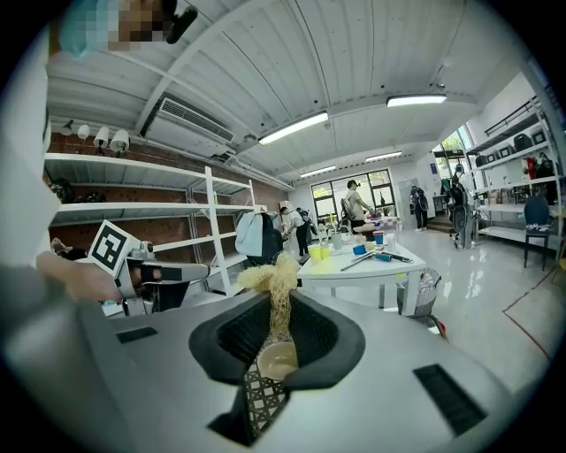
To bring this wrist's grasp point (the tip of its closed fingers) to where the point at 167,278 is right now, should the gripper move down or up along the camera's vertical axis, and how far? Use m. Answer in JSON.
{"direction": "down", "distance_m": 0.030}

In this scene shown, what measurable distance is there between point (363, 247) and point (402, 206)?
511.7cm

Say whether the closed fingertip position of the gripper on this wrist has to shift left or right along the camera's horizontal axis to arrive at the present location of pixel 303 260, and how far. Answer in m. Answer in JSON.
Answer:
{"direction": "right", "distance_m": 0.231}

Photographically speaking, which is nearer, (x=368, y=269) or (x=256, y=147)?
(x=368, y=269)

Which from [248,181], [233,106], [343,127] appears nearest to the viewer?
[233,106]

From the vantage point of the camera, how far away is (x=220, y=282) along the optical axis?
209.4 cm

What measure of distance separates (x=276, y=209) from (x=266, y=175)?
1.47 meters

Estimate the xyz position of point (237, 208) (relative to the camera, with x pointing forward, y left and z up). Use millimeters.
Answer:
(2120, 722, 250)

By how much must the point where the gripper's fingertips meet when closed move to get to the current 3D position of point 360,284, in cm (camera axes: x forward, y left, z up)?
(41.1, -36.2, -22.1)

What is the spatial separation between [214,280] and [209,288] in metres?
0.19

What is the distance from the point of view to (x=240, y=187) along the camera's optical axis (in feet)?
7.79

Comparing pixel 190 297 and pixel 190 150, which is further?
pixel 190 150

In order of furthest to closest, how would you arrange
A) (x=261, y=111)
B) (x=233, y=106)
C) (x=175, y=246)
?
(x=261, y=111) > (x=233, y=106) > (x=175, y=246)

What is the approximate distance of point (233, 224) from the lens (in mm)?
2779

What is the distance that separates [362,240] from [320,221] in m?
4.59

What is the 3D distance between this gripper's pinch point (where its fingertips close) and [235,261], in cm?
199.7

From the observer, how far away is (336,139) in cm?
288.2

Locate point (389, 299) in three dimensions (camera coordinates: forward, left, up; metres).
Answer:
(1.100, -1.180, -0.830)

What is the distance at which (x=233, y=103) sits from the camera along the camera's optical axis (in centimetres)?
153.5

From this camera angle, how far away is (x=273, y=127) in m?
2.29

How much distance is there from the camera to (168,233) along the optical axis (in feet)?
5.24

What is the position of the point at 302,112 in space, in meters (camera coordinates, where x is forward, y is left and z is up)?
(1.960, -0.383, 1.977)

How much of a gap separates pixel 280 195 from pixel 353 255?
15.873 ft

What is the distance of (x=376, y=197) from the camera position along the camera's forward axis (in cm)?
448.8

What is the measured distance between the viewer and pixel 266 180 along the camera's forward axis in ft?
13.42

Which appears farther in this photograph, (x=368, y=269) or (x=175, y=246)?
(x=175, y=246)

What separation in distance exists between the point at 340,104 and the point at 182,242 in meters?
3.09
